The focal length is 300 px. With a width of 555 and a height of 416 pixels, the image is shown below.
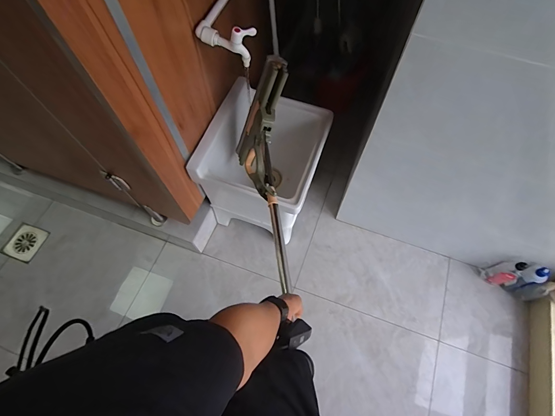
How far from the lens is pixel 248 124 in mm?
995

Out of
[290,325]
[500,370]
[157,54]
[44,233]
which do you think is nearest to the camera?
[290,325]

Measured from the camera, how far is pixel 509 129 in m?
0.847

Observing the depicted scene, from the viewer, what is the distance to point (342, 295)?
124.9cm

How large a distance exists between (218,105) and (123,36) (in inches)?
17.77

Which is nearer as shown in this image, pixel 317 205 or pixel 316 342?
pixel 316 342

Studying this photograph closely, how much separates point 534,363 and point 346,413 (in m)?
0.726

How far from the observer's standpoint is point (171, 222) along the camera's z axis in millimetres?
1241

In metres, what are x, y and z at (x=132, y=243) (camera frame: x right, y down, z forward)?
(-0.637, 0.155, 1.357)

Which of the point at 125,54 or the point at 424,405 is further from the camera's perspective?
the point at 424,405

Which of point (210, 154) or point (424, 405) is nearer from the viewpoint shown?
point (210, 154)

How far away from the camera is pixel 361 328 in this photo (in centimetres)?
121.4

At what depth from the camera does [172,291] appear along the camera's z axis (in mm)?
1310

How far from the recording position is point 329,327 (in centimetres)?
122.0

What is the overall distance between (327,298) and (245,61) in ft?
3.051

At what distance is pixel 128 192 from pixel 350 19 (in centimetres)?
113.3

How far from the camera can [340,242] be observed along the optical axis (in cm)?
136.3

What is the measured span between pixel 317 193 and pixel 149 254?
799 mm

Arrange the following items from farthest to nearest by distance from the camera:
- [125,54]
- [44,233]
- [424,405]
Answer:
1. [44,233]
2. [424,405]
3. [125,54]

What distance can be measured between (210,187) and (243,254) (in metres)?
0.327

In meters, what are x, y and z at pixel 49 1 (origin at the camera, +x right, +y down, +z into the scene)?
(-0.331, -0.301, 0.456)

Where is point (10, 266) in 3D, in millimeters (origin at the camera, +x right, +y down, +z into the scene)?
(-1122, 245, 1313)

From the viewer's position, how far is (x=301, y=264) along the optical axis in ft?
4.286
